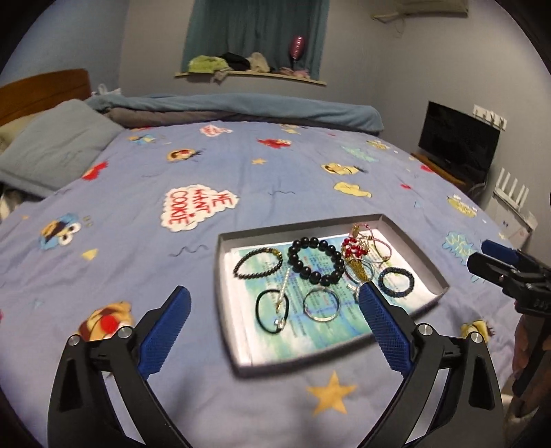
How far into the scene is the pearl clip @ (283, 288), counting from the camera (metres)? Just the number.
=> 0.253
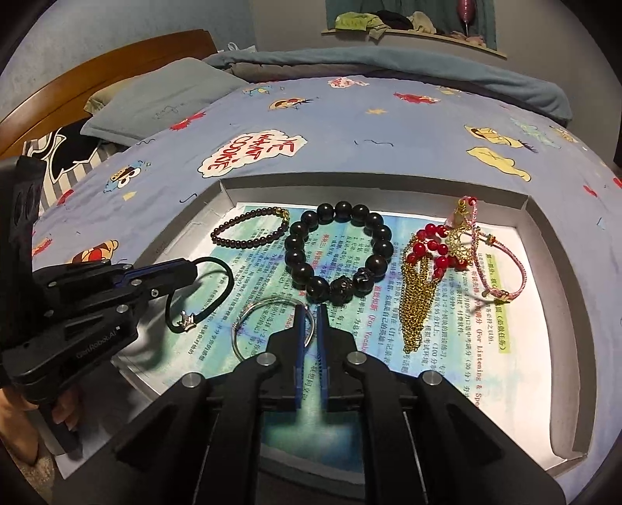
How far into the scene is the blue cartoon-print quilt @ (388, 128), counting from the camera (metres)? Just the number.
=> 0.325
